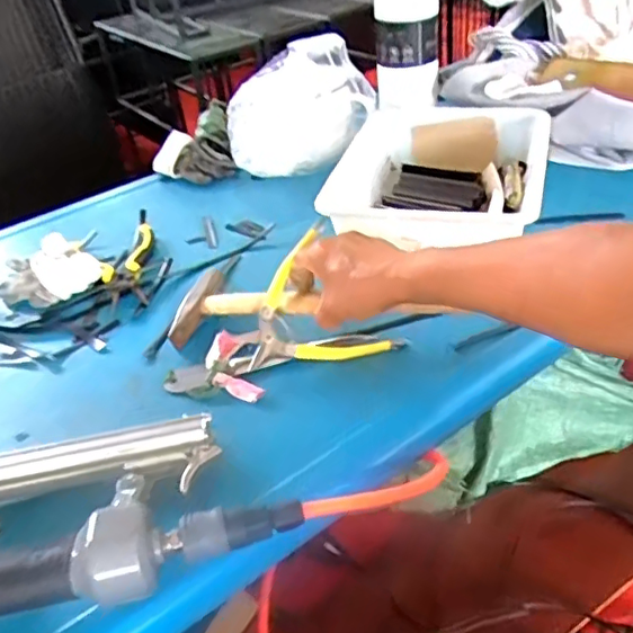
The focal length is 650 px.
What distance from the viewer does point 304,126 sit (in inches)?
32.69

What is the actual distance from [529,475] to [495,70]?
586 mm

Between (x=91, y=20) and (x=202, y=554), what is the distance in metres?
1.90

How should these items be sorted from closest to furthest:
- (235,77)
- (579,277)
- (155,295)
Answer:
1. (579,277)
2. (155,295)
3. (235,77)

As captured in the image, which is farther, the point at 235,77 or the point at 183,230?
the point at 235,77

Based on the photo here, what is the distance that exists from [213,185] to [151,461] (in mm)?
489

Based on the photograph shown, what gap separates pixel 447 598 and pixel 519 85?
669mm

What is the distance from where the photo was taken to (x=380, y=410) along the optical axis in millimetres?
521

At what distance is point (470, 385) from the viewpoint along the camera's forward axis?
537mm

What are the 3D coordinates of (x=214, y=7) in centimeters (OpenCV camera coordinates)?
(-32.2, -97.5, 206.2)

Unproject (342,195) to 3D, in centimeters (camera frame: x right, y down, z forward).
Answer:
(3.6, -16.7, 89.9)

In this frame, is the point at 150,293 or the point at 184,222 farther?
the point at 184,222

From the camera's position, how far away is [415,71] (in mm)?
869

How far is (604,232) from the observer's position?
356mm

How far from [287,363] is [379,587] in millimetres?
459

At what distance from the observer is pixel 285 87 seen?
813 mm

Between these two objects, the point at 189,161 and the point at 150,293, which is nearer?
the point at 150,293

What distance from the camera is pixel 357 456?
49.5 cm

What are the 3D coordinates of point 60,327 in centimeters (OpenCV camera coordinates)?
(-24.8, 1.0, 63.2)

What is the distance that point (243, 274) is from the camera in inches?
26.32

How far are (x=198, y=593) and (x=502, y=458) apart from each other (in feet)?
2.29

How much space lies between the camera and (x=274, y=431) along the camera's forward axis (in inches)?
19.77

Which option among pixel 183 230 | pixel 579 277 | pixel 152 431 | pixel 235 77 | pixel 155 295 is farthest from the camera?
pixel 235 77
